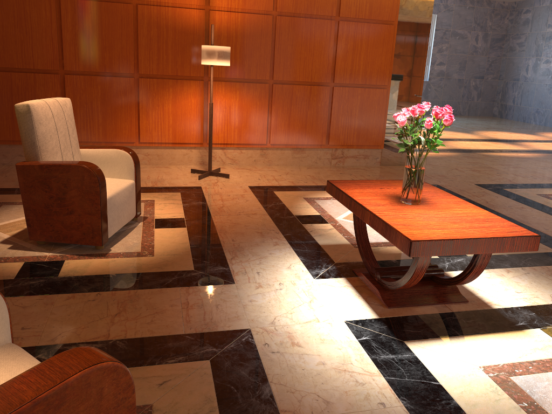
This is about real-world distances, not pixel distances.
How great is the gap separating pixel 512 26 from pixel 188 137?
12691 millimetres

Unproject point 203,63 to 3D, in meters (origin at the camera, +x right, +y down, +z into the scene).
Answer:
(-0.75, -1.28, 4.92)

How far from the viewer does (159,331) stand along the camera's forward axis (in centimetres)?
234

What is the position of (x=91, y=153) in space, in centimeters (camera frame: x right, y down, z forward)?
(-143, -27, 370)

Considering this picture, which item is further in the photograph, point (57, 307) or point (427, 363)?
point (57, 307)

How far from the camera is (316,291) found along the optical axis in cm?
283

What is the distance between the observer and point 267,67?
585 cm

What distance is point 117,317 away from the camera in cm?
244

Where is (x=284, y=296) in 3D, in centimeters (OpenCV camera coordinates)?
(5, 63, 276)

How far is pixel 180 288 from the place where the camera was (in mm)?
2786

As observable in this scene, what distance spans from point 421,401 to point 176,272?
5.36 feet

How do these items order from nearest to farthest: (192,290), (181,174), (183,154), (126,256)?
1. (192,290)
2. (126,256)
3. (181,174)
4. (183,154)

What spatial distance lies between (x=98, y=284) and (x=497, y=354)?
7.11 ft

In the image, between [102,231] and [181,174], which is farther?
[181,174]

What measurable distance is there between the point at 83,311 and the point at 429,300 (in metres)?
1.92

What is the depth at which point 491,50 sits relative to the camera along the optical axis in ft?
48.5

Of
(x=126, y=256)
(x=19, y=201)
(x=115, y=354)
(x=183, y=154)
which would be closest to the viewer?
(x=115, y=354)

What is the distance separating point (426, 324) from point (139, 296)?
157 centimetres

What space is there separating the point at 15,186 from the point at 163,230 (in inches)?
77.5

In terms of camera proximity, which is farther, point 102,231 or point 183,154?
point 183,154

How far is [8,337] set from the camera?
5.20ft

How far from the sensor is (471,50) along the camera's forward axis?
48.0 ft

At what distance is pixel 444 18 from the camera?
1416 centimetres
